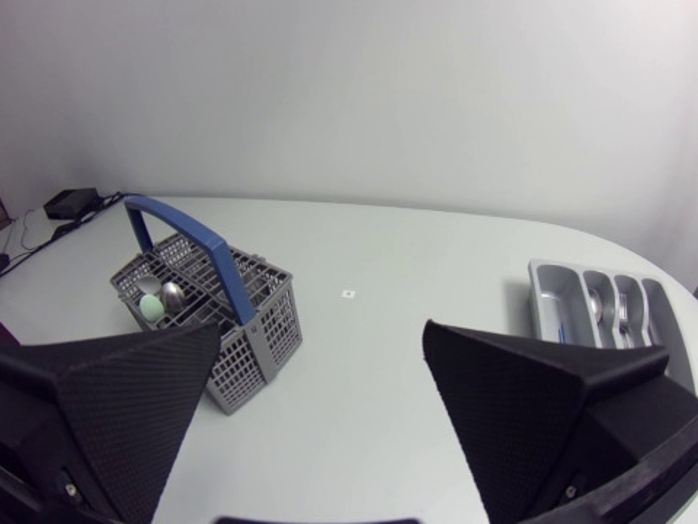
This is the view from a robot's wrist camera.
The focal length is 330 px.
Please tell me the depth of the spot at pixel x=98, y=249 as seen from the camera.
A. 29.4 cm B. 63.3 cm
B. 63.3 cm
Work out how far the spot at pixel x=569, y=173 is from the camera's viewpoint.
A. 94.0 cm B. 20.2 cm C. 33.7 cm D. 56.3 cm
D. 56.3 cm
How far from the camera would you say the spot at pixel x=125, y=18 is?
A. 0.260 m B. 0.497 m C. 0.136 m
B. 0.497 m
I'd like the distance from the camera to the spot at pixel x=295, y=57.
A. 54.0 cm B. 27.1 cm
A. 54.0 cm
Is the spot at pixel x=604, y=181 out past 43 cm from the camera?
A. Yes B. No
A. Yes
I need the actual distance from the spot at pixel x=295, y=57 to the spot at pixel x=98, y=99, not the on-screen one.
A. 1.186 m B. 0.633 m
B. 0.633 m
